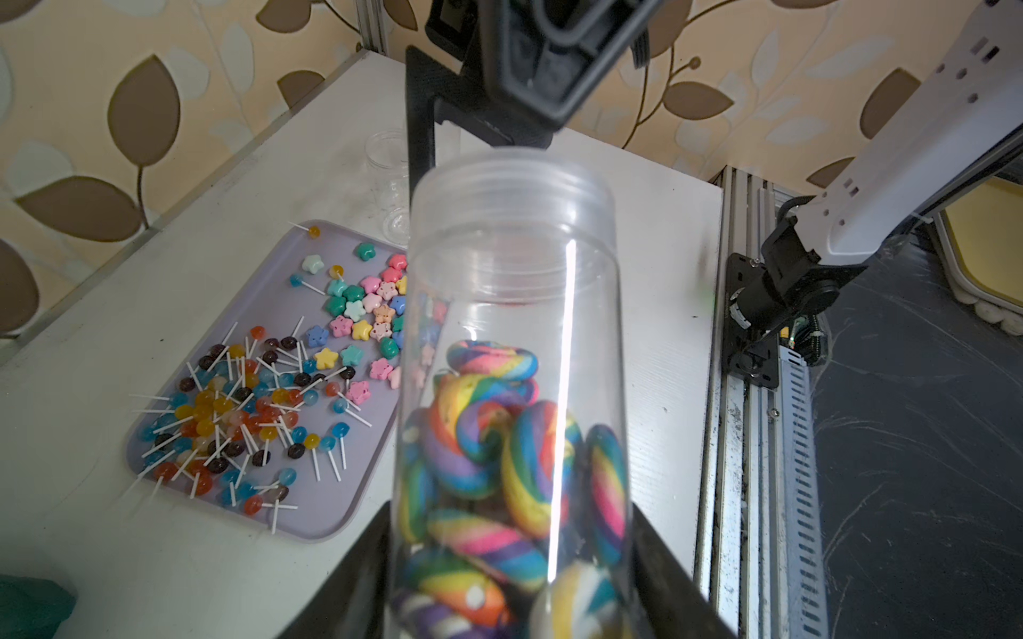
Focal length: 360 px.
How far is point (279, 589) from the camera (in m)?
0.300
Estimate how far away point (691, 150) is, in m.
0.668
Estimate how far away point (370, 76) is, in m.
0.641
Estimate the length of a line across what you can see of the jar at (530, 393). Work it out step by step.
Physical span: about 5.2 cm
Opposite edges: (402, 393), (623, 393)
Span in pixels = 623 - 402 = 221 px
